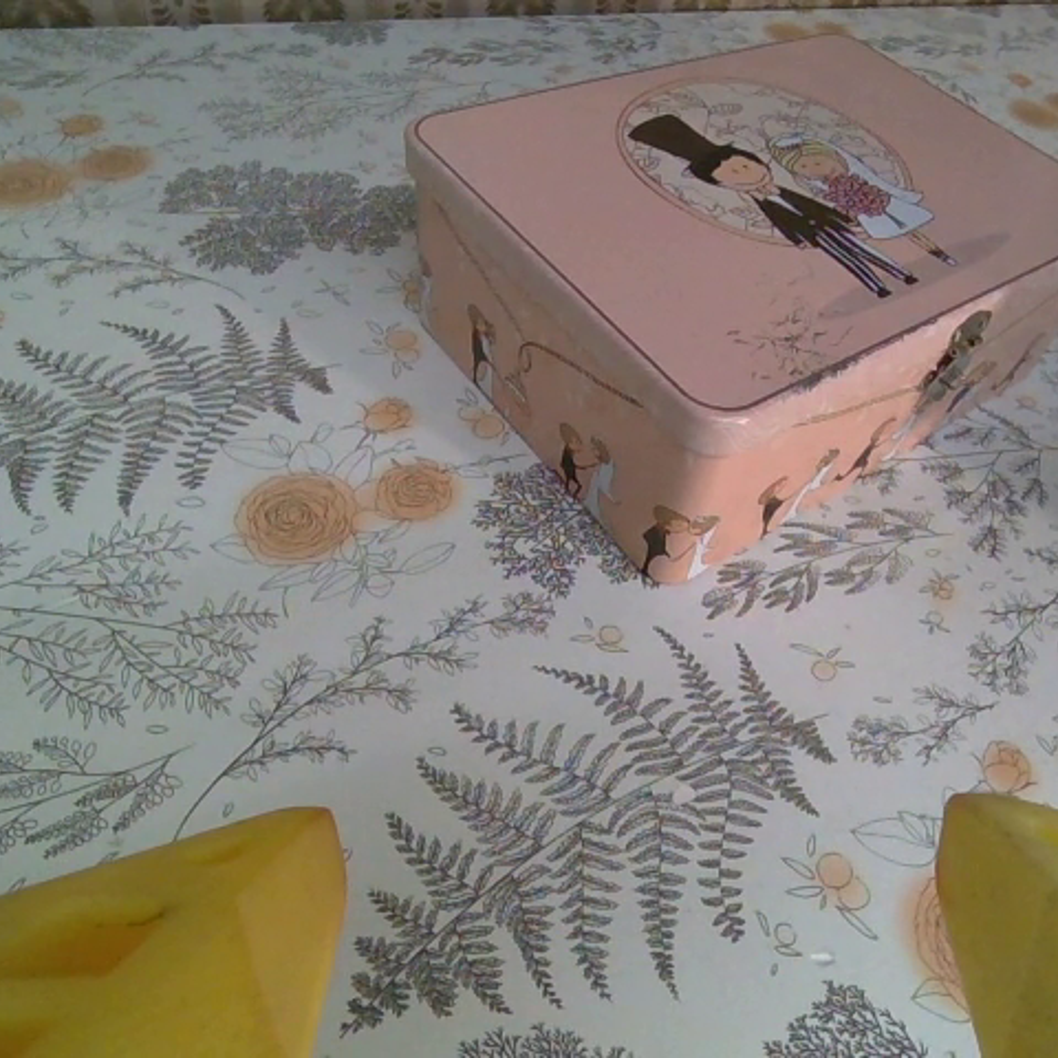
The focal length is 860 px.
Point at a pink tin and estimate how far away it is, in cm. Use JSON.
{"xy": [750, 243], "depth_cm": 29.1}
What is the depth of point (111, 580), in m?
0.273
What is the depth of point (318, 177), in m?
0.424
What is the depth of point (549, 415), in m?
0.309
